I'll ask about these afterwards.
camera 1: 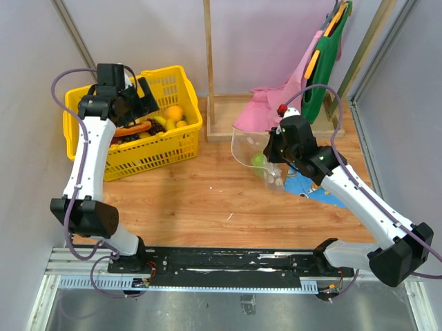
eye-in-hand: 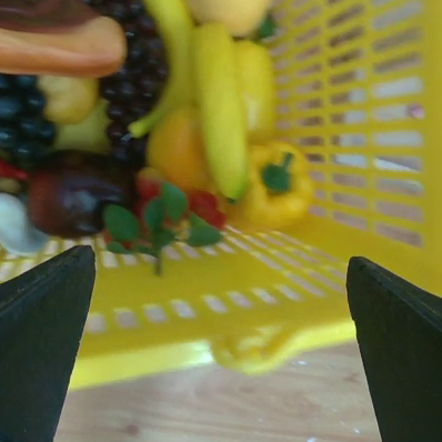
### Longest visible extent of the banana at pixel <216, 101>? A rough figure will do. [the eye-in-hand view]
14 cm.

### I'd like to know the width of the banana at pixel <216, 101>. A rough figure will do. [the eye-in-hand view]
3 cm.

